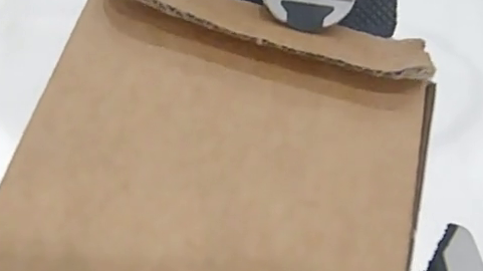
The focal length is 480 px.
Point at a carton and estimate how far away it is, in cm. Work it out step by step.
Pixel: (206, 211)
Opposite edges: (18, 146), (413, 247)
Span in the image = sqrt((413 - 18)^2 + (247 - 146)^2) = 408 px
Physical span: about 8.2 cm
Distance from the camera = focal length * physical span / span in the image = 480 * 8.2 / 408 = 9.6 cm
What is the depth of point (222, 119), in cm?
10.1
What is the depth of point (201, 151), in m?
0.098
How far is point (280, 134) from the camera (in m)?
0.101
